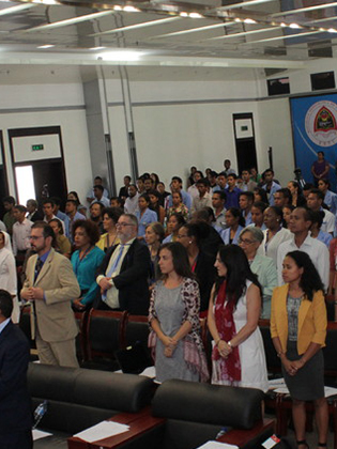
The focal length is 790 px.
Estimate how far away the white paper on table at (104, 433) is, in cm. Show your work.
Endpoints: (73, 436), (129, 427)
Actual size ≈ 32.3 cm
Apparent size = √((129 - 73)² + (436 - 427)²) = 57 px
Depth = focal length × actual size / apparent size = 790 × 32.3 / 57 = 447.7 cm
